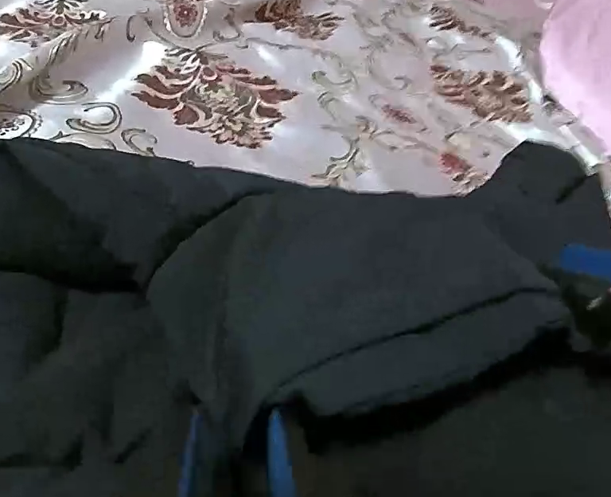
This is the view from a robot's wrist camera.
- Which object, pixel [375, 351] or the floral bedspread at pixel [161, 58], has more distance to the camera?
- The floral bedspread at pixel [161, 58]
- Which sits in front relative to the camera, pixel [188, 91] or pixel [108, 349]?
- Pixel [108, 349]
- Kindly provide the distance between the floral bedspread at pixel [161, 58] and pixel [116, 377].
- 40.2 cm
